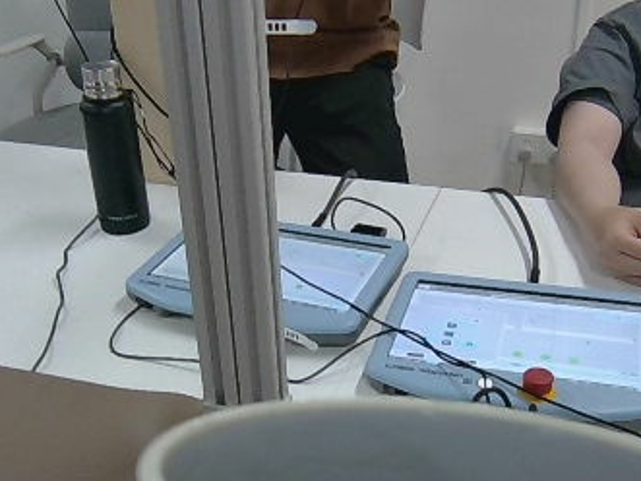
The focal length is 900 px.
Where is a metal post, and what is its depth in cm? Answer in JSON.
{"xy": [219, 134], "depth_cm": 57.9}
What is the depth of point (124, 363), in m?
0.988
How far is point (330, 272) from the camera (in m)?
1.077
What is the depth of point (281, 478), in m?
0.155
